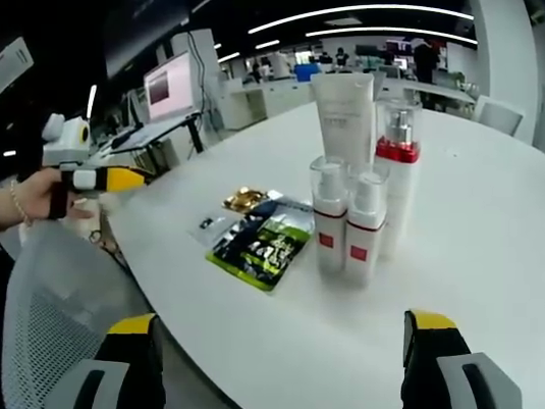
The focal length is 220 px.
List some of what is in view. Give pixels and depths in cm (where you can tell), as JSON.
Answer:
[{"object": "mesh chair", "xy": [46, 312]}, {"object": "white table", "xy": [489, 241]}, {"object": "red collar", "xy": [398, 152], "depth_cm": 15.0}, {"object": "tall white tube", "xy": [343, 113], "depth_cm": 17.6}]

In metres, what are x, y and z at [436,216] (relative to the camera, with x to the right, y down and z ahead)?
(0.235, 0.013, 0.246)

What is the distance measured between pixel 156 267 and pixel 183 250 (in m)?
0.052

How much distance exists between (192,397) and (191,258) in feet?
0.618

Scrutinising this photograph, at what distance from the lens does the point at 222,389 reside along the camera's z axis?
135mm

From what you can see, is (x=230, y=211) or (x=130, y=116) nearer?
(x=230, y=211)

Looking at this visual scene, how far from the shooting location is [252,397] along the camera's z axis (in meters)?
0.127

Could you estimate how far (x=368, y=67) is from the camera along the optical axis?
383.3cm

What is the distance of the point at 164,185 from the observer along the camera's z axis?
542 millimetres

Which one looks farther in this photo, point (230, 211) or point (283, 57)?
point (283, 57)

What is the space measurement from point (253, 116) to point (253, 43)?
7.938ft

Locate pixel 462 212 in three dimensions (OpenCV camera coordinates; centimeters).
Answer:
(29.2, 0.5, 23.7)

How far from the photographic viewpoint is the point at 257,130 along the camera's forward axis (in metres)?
0.769

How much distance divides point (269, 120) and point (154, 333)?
0.883 metres

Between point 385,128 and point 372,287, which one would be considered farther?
point 372,287

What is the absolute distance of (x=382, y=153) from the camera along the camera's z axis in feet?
0.530

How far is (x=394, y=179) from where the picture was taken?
163 mm

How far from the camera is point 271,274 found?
232mm
